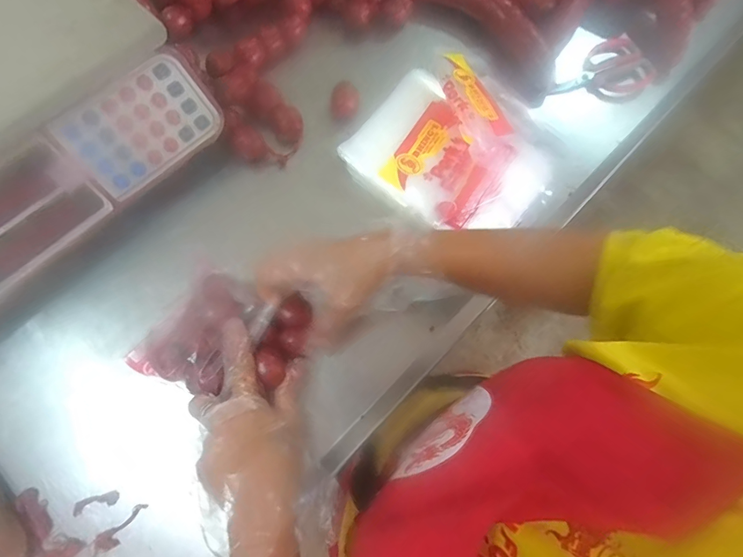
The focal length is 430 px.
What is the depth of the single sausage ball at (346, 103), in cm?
49.2
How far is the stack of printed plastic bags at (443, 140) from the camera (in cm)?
48.4
